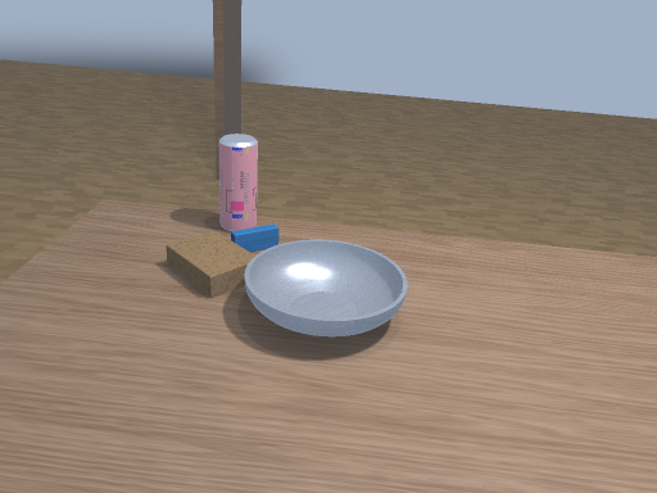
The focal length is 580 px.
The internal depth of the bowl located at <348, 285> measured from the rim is 4 cm.
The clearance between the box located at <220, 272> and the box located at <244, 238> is 1 cm.
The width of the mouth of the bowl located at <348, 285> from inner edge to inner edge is 17 cm.
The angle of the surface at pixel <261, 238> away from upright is 1 degree.
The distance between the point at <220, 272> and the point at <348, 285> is 16 cm.
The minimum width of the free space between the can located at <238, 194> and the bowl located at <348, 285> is 13 cm.
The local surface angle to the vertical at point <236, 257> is 90 degrees.
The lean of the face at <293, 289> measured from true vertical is 68 degrees.
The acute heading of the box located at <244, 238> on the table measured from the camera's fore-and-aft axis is 57 degrees.
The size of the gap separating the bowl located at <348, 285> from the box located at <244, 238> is 8 cm.
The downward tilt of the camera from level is 26 degrees.
